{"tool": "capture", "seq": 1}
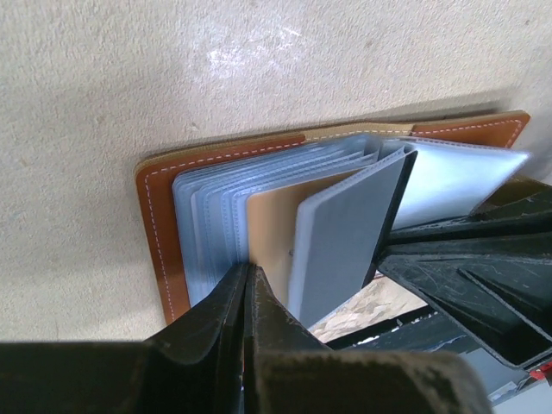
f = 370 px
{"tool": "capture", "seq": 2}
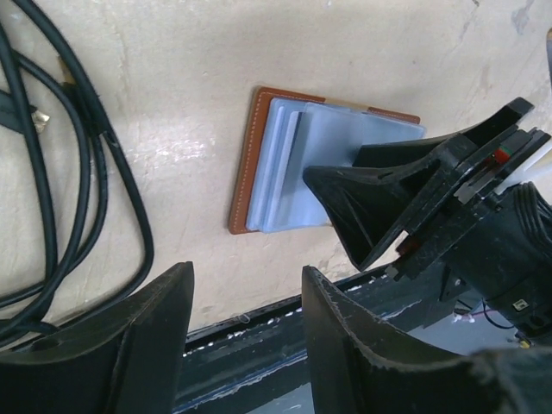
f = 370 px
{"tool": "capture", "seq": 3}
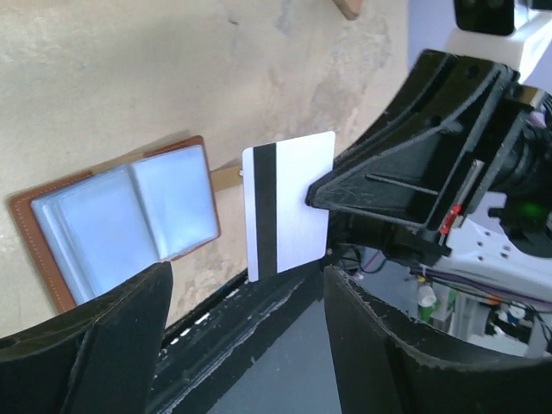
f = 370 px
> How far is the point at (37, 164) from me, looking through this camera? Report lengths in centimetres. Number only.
24.2
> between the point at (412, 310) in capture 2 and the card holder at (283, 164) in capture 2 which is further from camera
point at (412, 310) in capture 2
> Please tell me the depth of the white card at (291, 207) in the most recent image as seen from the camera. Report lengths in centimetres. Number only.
20.7
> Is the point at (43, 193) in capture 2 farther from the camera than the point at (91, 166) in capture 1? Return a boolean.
true
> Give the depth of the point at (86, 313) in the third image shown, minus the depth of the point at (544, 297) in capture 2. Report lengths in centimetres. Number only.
-8.4
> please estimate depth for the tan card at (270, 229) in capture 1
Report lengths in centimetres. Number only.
13.8
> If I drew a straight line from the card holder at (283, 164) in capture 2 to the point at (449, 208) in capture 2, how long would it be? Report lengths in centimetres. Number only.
11.2
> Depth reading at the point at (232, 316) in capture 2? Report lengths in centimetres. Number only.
31.2
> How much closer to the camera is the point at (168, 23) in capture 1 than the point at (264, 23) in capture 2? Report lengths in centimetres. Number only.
13.0
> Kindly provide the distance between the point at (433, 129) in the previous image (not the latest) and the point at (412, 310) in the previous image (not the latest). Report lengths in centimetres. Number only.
23.9
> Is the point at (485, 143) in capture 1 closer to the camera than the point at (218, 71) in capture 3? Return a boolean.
true
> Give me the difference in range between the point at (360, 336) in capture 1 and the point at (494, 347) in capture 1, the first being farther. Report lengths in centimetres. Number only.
10.1
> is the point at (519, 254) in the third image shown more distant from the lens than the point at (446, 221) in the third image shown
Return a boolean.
true
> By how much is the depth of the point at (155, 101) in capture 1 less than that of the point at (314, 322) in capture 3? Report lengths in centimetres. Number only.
46.0
